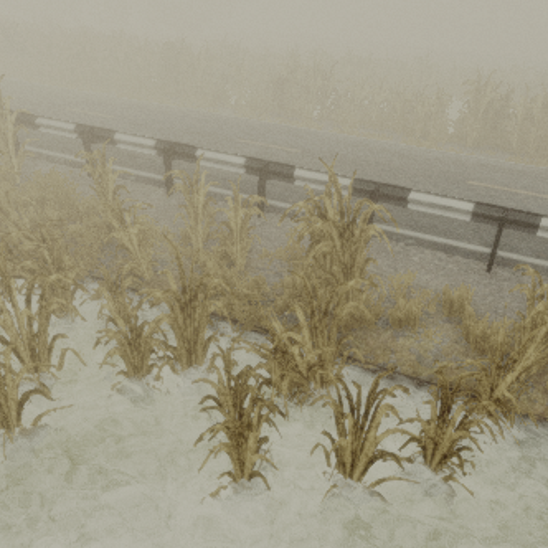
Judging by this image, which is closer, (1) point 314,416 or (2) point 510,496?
(2) point 510,496

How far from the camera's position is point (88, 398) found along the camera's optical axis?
242 inches

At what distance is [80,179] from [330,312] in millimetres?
6963

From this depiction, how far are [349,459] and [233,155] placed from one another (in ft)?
22.7

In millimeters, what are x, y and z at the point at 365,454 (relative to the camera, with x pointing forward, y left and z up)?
(4136, -759, -1500)

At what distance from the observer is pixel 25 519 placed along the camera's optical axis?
4.54 metres

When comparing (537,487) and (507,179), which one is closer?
(537,487)

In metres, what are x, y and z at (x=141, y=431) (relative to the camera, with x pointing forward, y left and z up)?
(5.64, 1.44, -1.74)

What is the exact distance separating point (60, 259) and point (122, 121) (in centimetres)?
1000

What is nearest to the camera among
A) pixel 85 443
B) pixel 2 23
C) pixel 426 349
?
pixel 85 443

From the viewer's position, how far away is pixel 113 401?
20.0ft

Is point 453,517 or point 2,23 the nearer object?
point 453,517

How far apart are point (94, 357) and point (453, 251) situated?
5.65 m

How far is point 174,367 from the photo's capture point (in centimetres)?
560

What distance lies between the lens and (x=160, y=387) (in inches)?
251

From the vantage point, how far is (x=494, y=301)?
7144 millimetres

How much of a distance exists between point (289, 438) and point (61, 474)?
2.32 meters

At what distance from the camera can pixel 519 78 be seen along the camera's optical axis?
30.2 m

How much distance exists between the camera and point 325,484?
4.99 m

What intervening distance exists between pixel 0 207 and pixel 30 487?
4.49 meters

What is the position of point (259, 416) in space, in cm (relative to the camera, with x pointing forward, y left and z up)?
(453, 12, -128)

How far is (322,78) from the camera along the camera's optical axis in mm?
19942

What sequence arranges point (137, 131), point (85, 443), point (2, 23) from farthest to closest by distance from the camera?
point (2, 23), point (137, 131), point (85, 443)
